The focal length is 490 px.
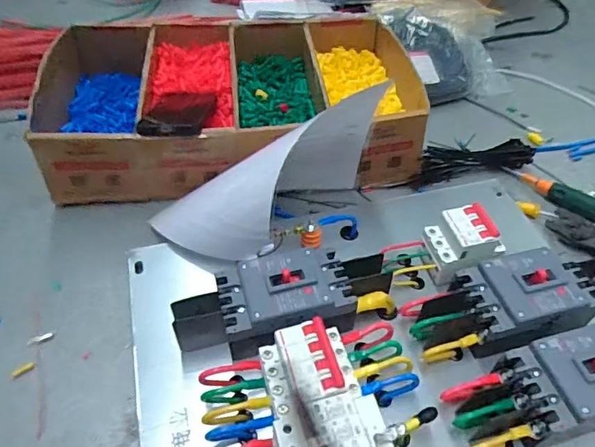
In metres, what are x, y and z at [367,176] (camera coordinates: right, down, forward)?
(0.101, -0.067, 0.697)

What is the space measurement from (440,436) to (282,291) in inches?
7.77

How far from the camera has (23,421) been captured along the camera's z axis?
1.516 feet

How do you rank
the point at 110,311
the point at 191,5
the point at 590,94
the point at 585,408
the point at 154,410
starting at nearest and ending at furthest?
1. the point at 585,408
2. the point at 154,410
3. the point at 110,311
4. the point at 590,94
5. the point at 191,5

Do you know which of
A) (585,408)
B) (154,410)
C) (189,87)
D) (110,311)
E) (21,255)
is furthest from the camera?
(189,87)

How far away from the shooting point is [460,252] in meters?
0.526

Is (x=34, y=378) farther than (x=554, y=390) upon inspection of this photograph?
Yes

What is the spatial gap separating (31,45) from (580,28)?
1.200 m

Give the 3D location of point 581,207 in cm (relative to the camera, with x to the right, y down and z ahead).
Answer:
(39.6, -2.3, 68.0)

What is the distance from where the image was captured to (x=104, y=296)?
0.559 metres

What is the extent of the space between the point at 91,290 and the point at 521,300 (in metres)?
0.468

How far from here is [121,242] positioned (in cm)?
61.1

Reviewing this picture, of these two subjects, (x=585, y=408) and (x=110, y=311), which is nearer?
(x=585, y=408)

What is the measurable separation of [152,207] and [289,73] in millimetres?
349

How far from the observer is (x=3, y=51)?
0.938 metres

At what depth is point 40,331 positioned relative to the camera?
0.528 metres

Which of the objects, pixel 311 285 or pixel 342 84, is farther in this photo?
pixel 342 84

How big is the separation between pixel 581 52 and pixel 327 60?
24.46 inches

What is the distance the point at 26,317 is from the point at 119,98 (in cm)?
41.0

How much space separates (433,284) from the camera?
564 mm

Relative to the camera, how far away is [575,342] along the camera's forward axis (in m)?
0.442

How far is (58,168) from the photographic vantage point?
24.66 inches

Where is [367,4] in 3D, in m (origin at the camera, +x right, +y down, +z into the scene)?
(0.162, -0.509, 1.133)
